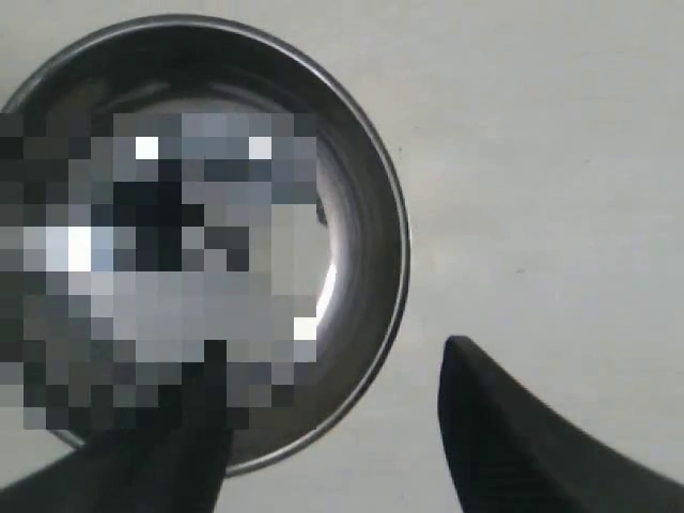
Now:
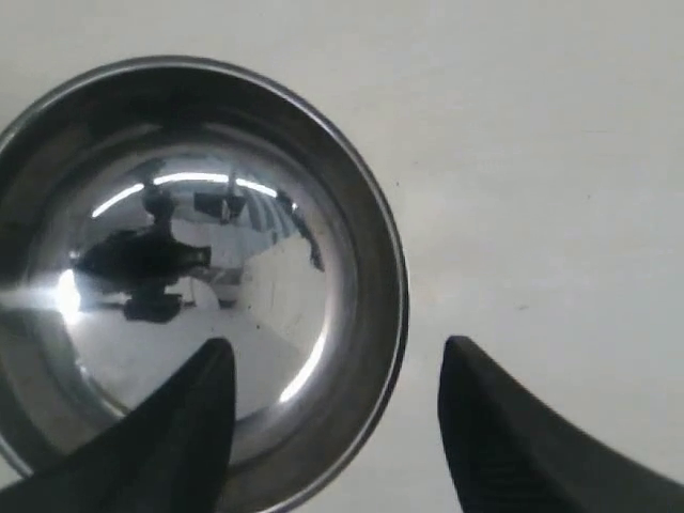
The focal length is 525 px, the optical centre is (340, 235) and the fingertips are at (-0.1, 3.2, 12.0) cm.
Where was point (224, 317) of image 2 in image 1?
[233, 274]
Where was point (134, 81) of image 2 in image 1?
[146, 39]
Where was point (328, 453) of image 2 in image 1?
[328, 403]
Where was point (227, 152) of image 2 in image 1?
[232, 112]
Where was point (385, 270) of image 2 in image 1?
[387, 227]
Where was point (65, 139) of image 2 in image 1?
[80, 96]
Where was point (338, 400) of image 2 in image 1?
[338, 354]
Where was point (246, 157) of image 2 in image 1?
[251, 117]
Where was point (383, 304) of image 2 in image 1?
[384, 261]
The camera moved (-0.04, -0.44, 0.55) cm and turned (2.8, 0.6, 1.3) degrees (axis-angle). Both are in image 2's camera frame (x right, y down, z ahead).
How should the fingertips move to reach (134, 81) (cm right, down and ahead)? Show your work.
Match in image 1: (146, 39)
Lens distortion: small, but there's too little parallax to triangulate reliably
Estimated depth ≈ 15.7 cm
Right of the camera = (x - centre x) × depth / focal length = (134 - 340) × 15.7 / 525 = -6.2 cm
Down from the camera = (y - centre y) × depth / focal length = (81 - 235) × 15.7 / 525 = -4.6 cm
Offset = (right, down, depth) - fingertips = (-6.2, -4.6, 15.7) - (-0.1, 3.2, 12.0) = (-6.1, -7.8, 3.7) cm
If I closed now, would that point be between the fingertips? no
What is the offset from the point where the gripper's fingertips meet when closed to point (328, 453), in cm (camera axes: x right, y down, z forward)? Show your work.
Match in image 1: (328, 403)
Lens distortion: small
Without the rotation = (328, 403) rotated by (-2.8, -0.6, -1.3) degrees = (326, 432)
Shift in y = 432 - 453 = -21 px
Pixels from centre = 432 - 235 = 197 px
Depth = (focal length × move down - pixels from centre × move ahead) / shift = (525 × (-0.44) - 197 × 0.55) / (-21) = (-231 - 108.35) / (-21) = -339.35 / (-21) = 16.2 cm
Right of the camera = (x - centre x) × depth / focal length = (328 - 340) × 16.2 / 525 = -0.4 cm
Down from the camera = (y - centre y) × depth / focal length = (453 - 235) × 16.2 / 525 = 6.7 cm
Offset = (right, down, depth) - fingertips = (-0.4, 6.7, 16.2) - (-0.1, 3.2, 12.0) = (-0.3, 3.5, 4.2) cm
If I closed now, would that point be between the fingertips? no
